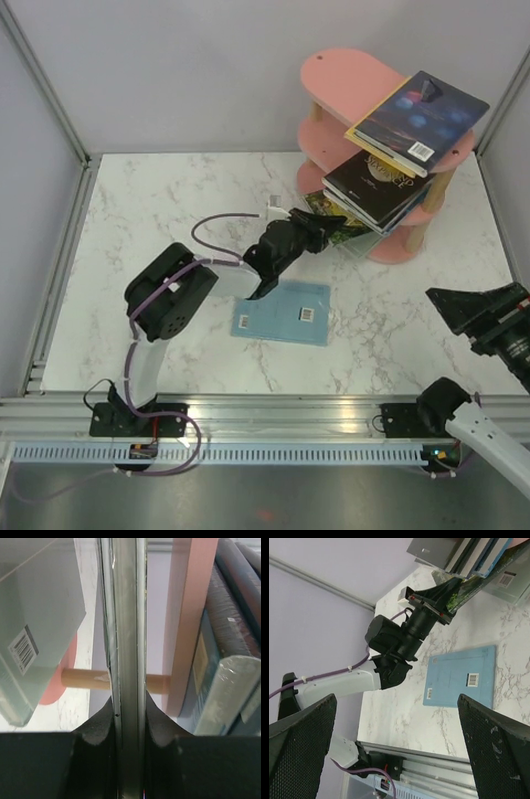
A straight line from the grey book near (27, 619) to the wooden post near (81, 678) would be 13.9cm long.
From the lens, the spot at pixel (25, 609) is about 19.1cm away.
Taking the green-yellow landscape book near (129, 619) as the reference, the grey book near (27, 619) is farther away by 12.2cm.
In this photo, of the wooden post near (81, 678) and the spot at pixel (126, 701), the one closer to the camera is the spot at pixel (126, 701).
